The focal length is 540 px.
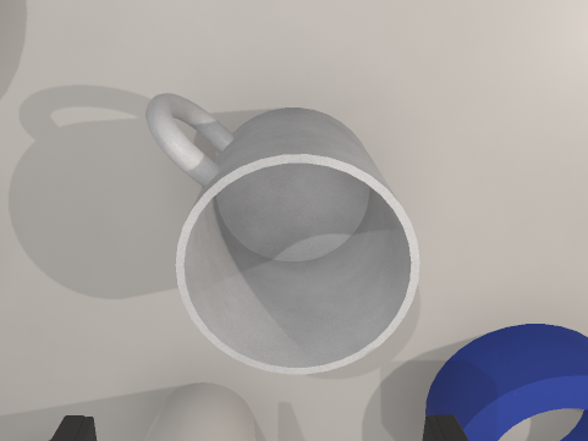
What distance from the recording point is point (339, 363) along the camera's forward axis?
0.674ft

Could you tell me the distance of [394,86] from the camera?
26.8 centimetres

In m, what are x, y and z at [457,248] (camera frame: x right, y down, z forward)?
(0.089, 0.015, 0.299)

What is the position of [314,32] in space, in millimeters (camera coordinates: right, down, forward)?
(10, -90, 258)

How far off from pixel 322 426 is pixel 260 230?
14.0 cm

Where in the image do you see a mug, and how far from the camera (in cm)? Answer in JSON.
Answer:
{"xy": [287, 238], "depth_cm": 29.1}

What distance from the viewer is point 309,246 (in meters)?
0.293

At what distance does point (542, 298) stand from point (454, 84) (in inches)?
5.24

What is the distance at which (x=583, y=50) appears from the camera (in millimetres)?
264

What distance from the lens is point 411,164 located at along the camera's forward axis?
0.282 metres

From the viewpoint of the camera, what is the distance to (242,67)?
263mm

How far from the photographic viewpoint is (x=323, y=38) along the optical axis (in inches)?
10.21

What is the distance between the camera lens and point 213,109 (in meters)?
0.270

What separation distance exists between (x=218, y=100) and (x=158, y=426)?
0.181m
